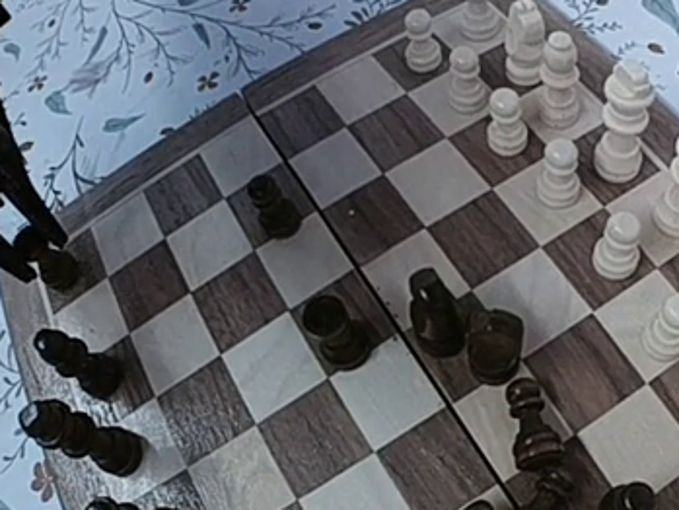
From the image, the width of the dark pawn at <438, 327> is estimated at 0.015 m.
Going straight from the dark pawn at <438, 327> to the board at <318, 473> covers 0.062 m.
